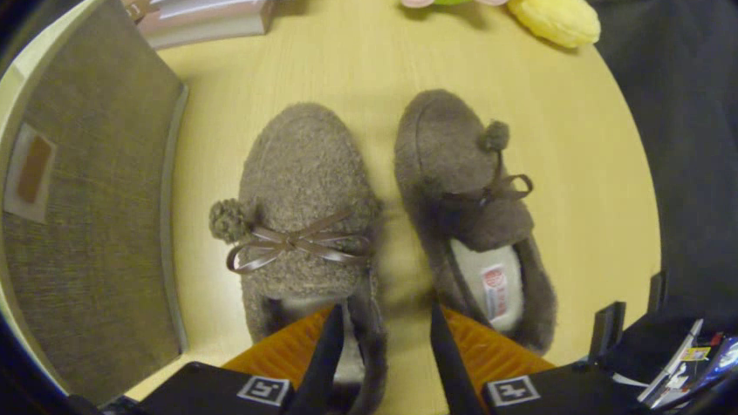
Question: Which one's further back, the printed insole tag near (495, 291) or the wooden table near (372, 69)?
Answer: wooden table

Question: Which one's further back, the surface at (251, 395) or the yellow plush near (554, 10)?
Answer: yellow plush near (554, 10)

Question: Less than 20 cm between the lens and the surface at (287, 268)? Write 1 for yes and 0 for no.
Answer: 1

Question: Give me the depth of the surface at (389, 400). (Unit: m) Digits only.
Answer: 0.204

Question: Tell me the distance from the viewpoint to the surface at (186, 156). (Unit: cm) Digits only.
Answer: 20.8

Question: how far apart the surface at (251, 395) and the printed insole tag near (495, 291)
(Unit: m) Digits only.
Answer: 0.157

